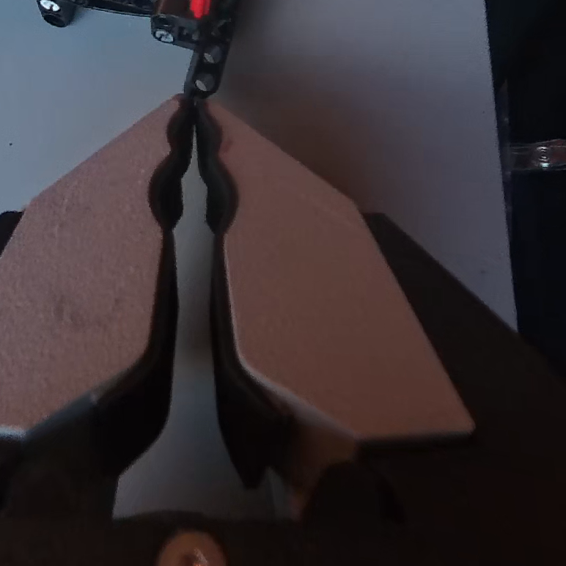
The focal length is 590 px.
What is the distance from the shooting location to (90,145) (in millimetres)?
151

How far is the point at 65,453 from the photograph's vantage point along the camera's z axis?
0.069 m

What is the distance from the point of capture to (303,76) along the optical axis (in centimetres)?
15.9

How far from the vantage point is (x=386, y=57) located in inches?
6.39

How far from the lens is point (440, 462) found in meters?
0.070

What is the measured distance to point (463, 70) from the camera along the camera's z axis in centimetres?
16.5

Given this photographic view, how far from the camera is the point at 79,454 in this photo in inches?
2.78
